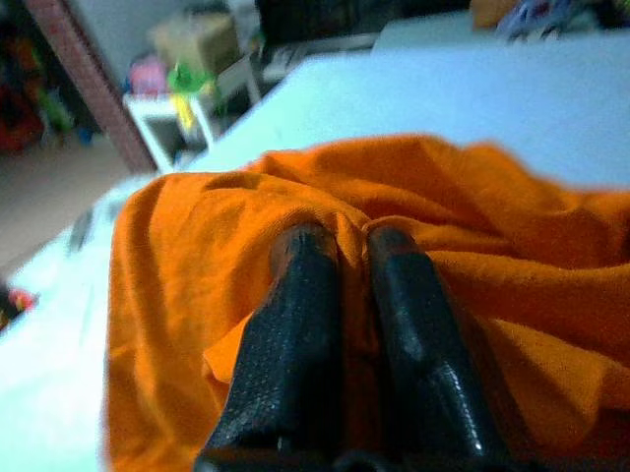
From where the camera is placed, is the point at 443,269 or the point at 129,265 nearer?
the point at 443,269

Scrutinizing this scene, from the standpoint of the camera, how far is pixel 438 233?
109 millimetres

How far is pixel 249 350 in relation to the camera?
0.202 feet

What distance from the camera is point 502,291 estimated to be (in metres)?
0.089

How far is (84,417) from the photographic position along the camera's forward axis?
0.255m

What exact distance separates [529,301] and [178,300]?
92 mm

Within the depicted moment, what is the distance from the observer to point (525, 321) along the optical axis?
90 mm

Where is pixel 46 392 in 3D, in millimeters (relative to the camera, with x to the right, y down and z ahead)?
(-185, 111, 275)

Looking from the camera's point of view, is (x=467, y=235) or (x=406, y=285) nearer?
(x=406, y=285)

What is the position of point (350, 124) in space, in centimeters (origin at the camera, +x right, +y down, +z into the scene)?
(4.6, -13.8, 51.3)

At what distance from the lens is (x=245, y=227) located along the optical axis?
108 millimetres

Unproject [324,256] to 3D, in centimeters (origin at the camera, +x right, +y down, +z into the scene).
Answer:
(0.2, 0.5, 7.7)

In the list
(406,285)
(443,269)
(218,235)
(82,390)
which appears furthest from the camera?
(82,390)

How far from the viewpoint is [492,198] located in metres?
0.109

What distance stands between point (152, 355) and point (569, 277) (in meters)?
0.106

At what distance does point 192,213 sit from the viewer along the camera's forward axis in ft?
0.408

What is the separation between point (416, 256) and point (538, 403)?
0.036 m

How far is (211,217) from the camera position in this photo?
0.390ft

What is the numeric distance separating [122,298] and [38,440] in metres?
0.197

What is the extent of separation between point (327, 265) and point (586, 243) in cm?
7.0

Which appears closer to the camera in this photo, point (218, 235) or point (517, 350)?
point (517, 350)

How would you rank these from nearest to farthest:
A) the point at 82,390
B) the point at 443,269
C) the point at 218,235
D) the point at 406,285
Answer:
the point at 406,285 < the point at 443,269 < the point at 218,235 < the point at 82,390
